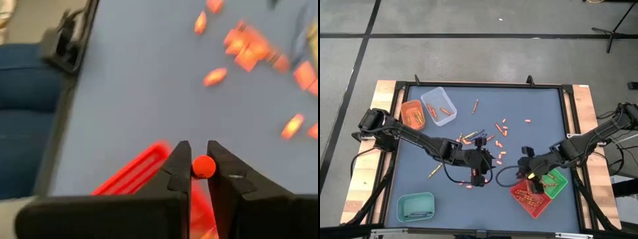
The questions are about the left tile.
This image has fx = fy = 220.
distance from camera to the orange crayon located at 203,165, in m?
0.080 m from the camera.
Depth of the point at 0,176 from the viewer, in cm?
45.9 cm, roughly.
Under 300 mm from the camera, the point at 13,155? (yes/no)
no
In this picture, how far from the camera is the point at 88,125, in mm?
Estimated at 306 mm.
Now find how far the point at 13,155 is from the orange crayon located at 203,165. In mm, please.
499 mm or so.
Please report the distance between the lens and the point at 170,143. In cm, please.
The camera is 26.7 cm from the point at 170,143.
